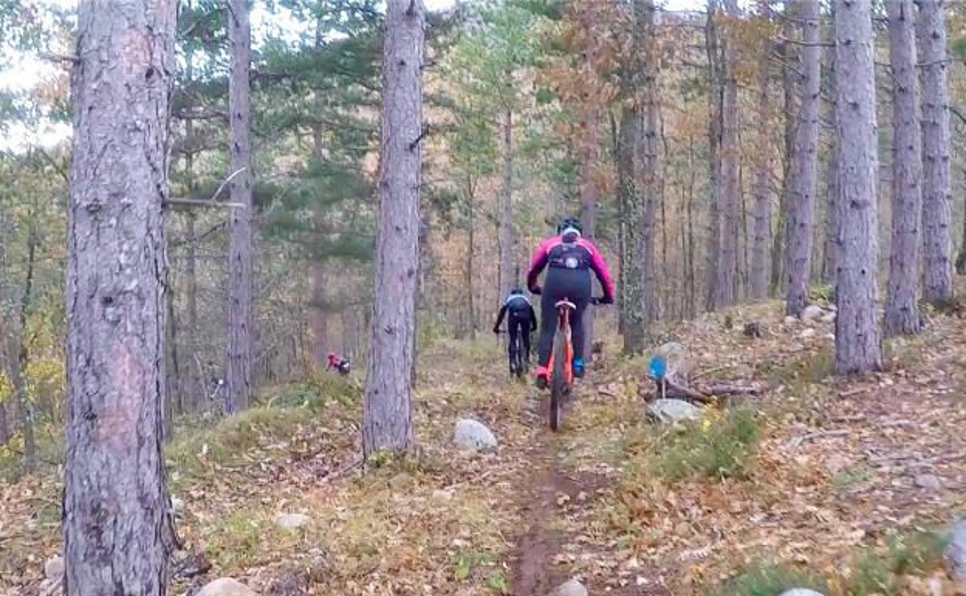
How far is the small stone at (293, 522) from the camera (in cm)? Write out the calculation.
Edge pixels: (276, 521), (309, 521)
Physical span ≈ 24.0 cm
Apparent span = 309 - 276 = 33 px
Focal length ≈ 920 px
Depth = focal length × physical span / apparent span = 920 × 24.0 / 33 = 669.1 cm
